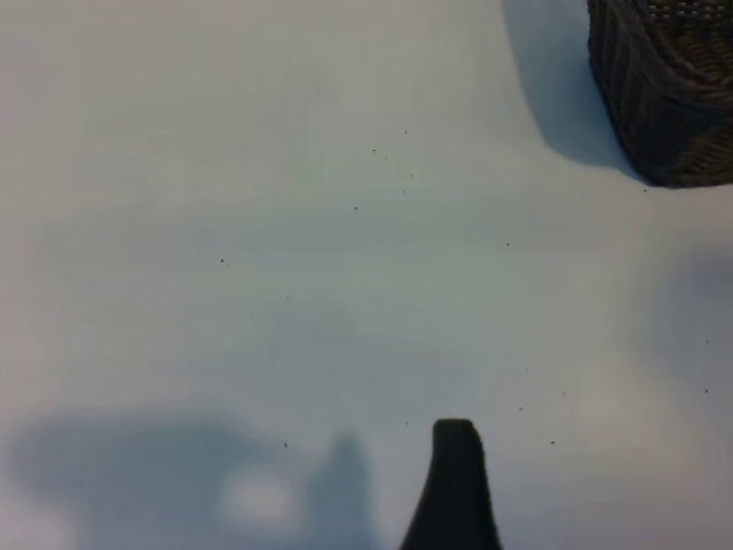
**Point (711,172) to the basket at (670,93), how far?**
2.4 inches

**Judging from the image, how far is point (551,244) from point (96,264)?**
8.8 inches

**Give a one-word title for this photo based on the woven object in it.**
Basket

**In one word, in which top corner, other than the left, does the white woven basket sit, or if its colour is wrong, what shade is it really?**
Dark

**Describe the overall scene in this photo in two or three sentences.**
A pale, mostly empty surface scattered with tiny dark specks fills the view, with soft bluish shadows across it. A dark woven basket is partly visible in the upper right corner, and a dark gripper finger pokes in from the bottom edge.

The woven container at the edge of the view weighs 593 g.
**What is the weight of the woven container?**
593 g

**Need depth of the basket at (670,93) from the camera.**
10.3 inches

